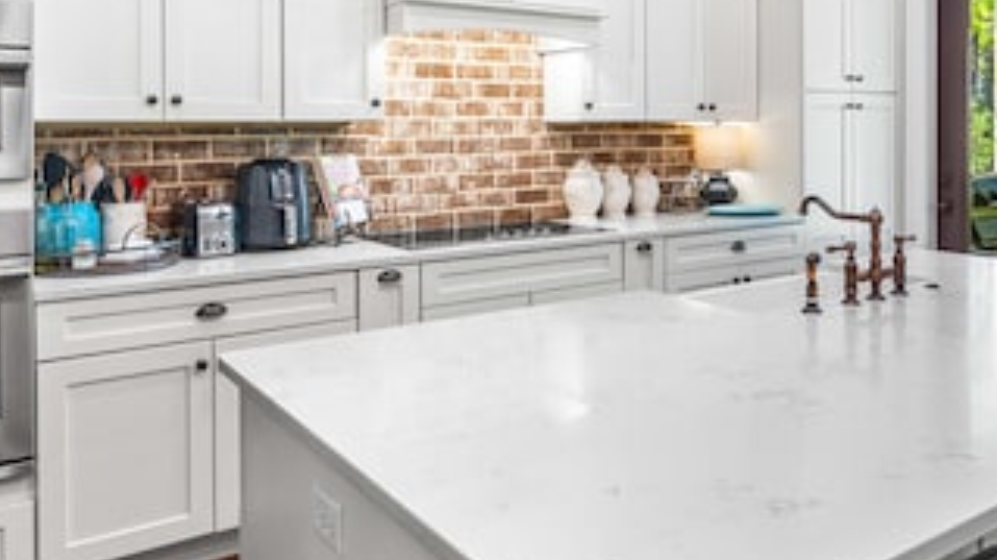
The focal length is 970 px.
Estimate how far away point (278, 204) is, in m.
3.34
